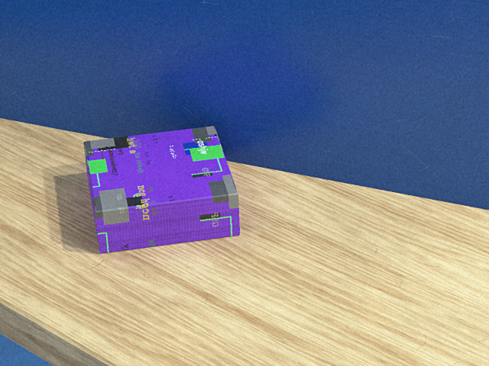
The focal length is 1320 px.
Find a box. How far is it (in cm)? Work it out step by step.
Pixel: (160, 189)
Endpoints: (91, 197), (232, 179)
Apparent size = √((232 - 91)² + (197 - 179)²) = 142 px
Actual size ≈ 8.9 cm
Distance from the camera = focal length · actual size / apparent size = 1320 · 8.9 / 142 = 82.7 cm
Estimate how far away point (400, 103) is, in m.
0.837
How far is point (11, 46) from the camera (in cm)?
94.0
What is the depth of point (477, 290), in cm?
77.8
